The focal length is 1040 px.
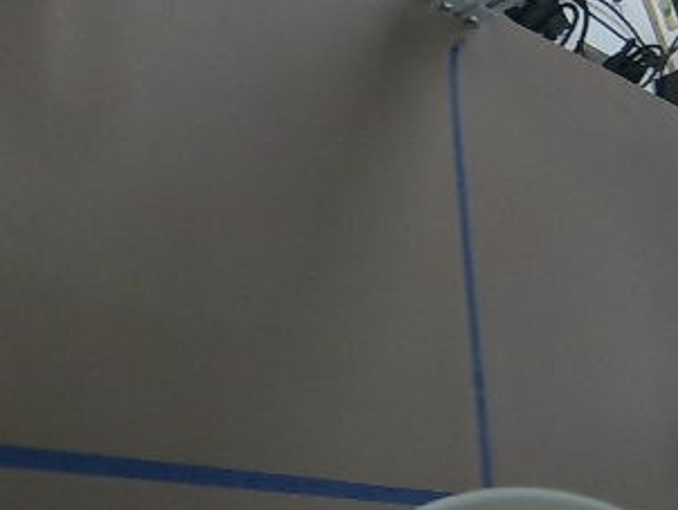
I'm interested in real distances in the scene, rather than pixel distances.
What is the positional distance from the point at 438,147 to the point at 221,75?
205mm

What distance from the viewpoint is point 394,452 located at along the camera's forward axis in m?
0.660

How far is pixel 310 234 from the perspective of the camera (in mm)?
656

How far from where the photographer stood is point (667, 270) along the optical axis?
97.3 centimetres

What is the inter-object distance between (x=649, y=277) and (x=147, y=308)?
541mm

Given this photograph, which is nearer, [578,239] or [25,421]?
[25,421]

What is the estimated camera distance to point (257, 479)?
0.577m

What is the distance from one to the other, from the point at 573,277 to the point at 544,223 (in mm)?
49

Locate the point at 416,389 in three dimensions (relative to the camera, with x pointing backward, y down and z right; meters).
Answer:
(-0.690, 0.086, 0.049)

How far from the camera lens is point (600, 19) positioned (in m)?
1.225

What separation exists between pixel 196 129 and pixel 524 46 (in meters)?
0.393

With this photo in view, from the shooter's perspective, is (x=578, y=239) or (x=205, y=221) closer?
(x=205, y=221)

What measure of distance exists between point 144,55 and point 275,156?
10.7 centimetres

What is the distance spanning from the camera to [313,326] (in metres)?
0.637

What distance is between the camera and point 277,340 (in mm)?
613

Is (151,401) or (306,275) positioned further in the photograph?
(306,275)

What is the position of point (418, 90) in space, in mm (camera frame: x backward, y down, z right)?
(-776, -121, 58)

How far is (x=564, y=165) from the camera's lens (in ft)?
2.930

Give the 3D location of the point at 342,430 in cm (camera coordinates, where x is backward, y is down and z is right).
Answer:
(-63.3, 10.4, 0.1)

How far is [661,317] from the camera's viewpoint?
940 millimetres

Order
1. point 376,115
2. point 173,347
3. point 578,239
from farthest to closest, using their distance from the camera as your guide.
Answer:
point 578,239 → point 376,115 → point 173,347

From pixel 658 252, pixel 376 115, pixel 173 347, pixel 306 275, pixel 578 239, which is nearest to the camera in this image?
pixel 173 347

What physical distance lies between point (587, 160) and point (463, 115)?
0.539 feet
